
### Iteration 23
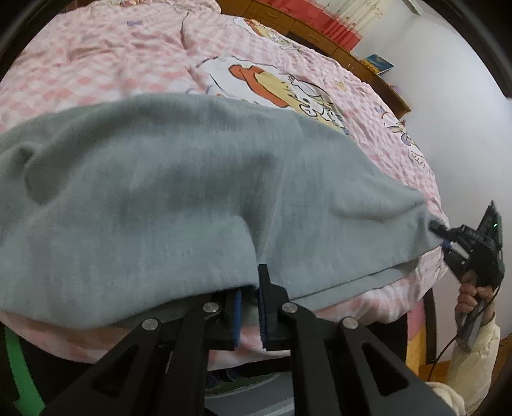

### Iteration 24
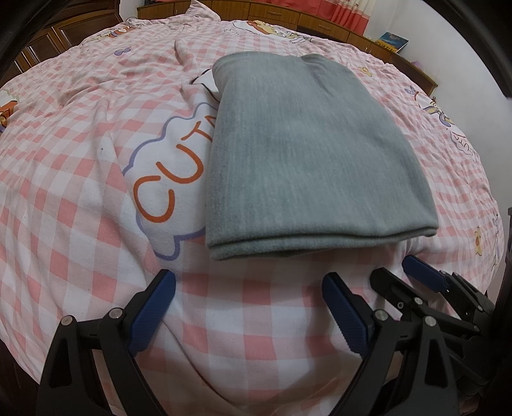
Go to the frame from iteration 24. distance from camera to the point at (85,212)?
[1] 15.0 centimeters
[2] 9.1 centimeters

2

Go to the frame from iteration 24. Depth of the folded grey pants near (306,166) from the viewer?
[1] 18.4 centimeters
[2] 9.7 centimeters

2

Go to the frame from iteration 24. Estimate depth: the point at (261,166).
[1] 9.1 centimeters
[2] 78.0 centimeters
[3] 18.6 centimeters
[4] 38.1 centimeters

1

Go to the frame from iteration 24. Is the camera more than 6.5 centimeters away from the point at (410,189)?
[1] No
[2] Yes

2

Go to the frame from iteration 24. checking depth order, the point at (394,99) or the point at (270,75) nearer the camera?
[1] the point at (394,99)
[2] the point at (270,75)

2

